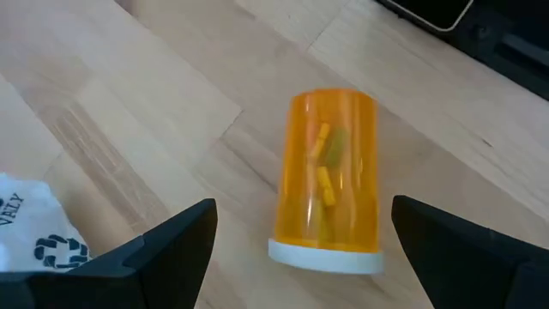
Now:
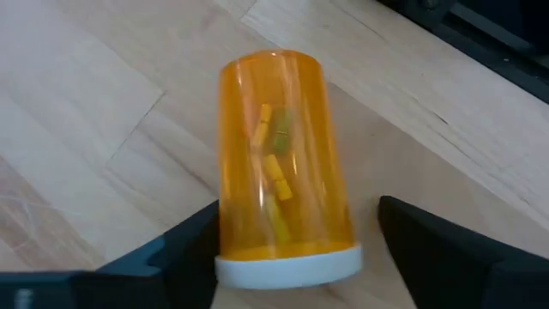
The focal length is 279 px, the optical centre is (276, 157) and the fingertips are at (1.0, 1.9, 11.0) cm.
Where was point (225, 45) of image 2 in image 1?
[293, 73]
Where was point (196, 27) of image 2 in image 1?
[270, 57]
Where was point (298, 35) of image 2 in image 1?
[354, 63]
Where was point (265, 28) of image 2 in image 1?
[327, 58]
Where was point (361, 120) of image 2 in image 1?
[405, 141]
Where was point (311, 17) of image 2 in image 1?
[365, 49]
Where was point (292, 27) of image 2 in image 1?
[348, 56]
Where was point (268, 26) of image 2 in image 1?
[329, 55]
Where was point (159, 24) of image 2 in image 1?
[240, 55]
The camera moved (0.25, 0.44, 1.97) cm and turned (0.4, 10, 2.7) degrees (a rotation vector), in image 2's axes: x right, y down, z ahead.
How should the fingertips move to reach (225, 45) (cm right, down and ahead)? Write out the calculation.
Match in image 1: (293, 73)
Lens distortion: small
Corrected for the turn = (293, 73) rotated by (-0.4, -10, -2.7) degrees = (240, 75)
Parallax in y = 75 - 45 = 30 px
Pixels from centre = 75 - 157 = -82 px
Depth = (focal length · move down - pixels from centre · move ahead) / parallax = (279 · 0.44 - (-82) · 1.97) / 30 = (122.76 - (-161.54)) / 30 = 284.3 / 30 = 9.5 cm
Right of the camera = (x - centre x) · depth / focal length = (225 - 276) · 9.5 / 279 = -1.7 cm
Down from the camera = (y - centre y) · depth / focal length = (45 - 157) · 9.5 / 279 = -3.8 cm
From the fingertips = (right, down, depth) - fingertips = (-1.7, -3.8, 9.5) - (1.0, 1.9, 11.0) = (-2.7, -5.7, -1.5) cm
Would closing now pinch that exact spot? no
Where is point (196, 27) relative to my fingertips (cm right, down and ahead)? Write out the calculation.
Match in image 1: (270, 57)
Lens distortion: small
Corrected for the turn = (270, 57) rotated by (-0.4, -10, -2.7) degrees = (216, 59)
Parallax in y = 59 - 27 = 32 px
Pixels from centre = 59 - 157 = -98 px
Depth = (focal length · move down - pixels from centre · move ahead) / parallax = (279 · 0.44 - (-98) · 1.97) / 32 = (122.76 - (-193.06)) / 32 = 315.82 / 32 = 9.9 cm
Right of the camera = (x - centre x) · depth / focal length = (196 - 276) · 9.9 / 279 = -2.8 cm
Down from the camera = (y - centre y) · depth / focal length = (27 - 157) · 9.9 / 279 = -4.6 cm
From the fingertips = (right, down, depth) - fingertips = (-2.8, -4.6, 9.9) - (1.0, 1.9, 11.0) = (-3.8, -6.5, -1.1) cm
Would closing now pinch that exact spot? no
